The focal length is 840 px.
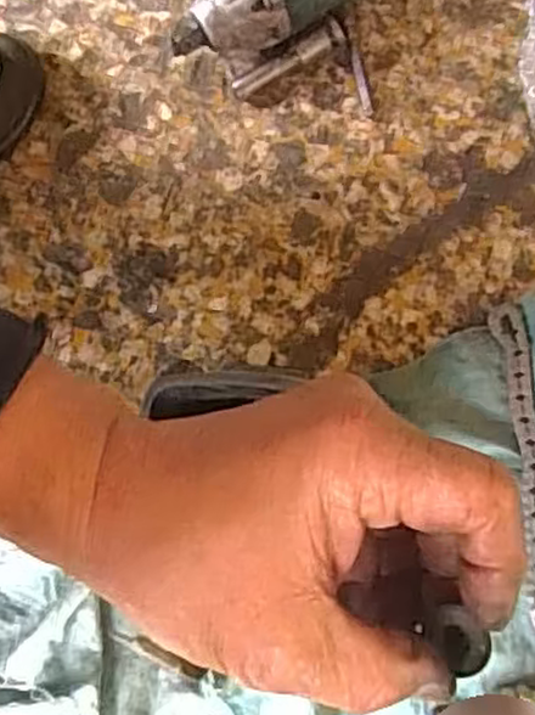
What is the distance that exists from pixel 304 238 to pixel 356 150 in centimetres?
6.7

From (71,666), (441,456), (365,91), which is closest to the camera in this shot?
(441,456)

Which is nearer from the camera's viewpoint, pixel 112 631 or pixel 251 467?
pixel 251 467

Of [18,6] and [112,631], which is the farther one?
[18,6]

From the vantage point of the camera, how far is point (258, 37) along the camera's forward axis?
495 millimetres

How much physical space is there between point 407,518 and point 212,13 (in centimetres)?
37.0

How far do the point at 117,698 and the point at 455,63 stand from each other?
415 millimetres

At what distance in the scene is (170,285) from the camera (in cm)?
50.4

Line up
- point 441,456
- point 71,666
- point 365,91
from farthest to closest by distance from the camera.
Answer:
point 365,91 → point 71,666 → point 441,456

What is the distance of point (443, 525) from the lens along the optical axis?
21.9cm

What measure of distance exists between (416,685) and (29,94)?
0.41 meters

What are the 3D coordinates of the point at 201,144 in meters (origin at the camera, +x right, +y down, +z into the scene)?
(-0.042, -0.135, 0.519)

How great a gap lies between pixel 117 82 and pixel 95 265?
0.12 m

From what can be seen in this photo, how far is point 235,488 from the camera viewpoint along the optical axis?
219 mm

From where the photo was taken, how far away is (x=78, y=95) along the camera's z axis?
53.4cm

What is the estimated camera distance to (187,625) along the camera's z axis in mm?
222

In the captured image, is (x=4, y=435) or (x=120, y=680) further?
(x=120, y=680)

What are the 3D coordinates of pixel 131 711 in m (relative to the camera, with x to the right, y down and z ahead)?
(-0.067, 0.178, 0.462)

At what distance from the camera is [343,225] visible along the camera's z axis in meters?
0.50

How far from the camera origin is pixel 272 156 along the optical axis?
51.4cm

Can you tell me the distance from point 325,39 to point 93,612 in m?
0.36

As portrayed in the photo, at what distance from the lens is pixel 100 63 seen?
0.54m

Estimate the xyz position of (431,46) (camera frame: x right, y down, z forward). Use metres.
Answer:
(0.106, -0.203, 0.520)
